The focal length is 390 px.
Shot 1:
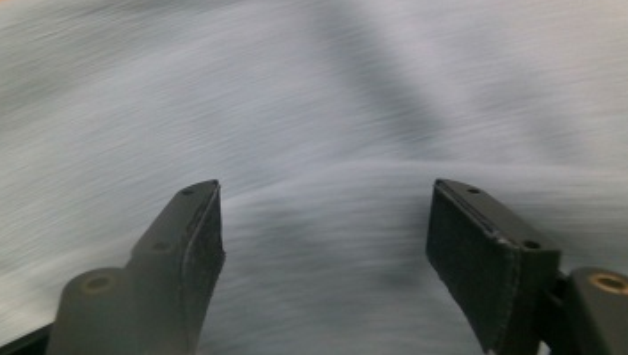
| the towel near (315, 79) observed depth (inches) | 7.2 |
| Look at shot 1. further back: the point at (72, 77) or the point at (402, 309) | point at (72, 77) |
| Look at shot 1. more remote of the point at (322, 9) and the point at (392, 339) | point at (322, 9) |
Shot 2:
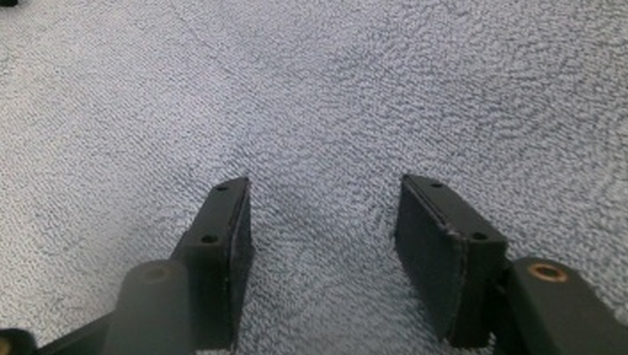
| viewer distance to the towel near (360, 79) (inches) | 6.1 |
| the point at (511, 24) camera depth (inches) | 6.1 |
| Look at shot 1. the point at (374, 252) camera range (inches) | 4.9 |
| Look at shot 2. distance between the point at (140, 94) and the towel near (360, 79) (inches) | 3.9 |
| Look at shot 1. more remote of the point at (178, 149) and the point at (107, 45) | point at (107, 45) |
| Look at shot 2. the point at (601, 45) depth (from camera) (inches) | 5.7 |
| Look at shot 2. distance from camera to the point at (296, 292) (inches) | 4.8 |
